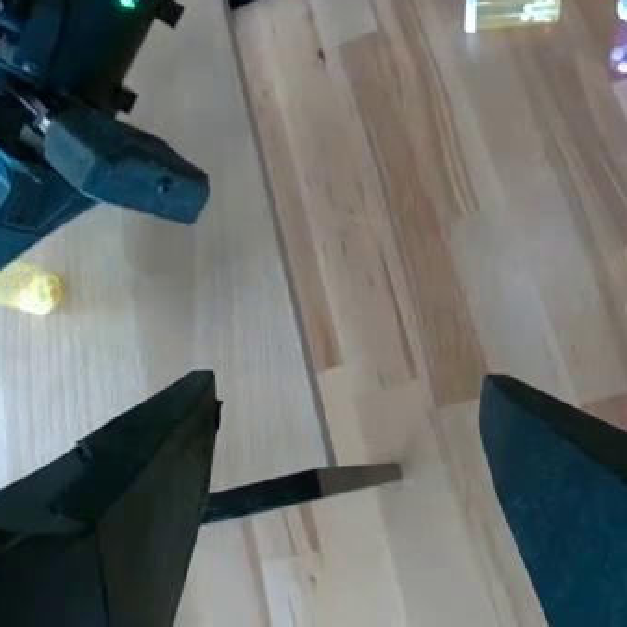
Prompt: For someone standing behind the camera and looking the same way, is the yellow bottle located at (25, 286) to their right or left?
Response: left

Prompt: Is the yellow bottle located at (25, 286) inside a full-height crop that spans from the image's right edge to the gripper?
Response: no

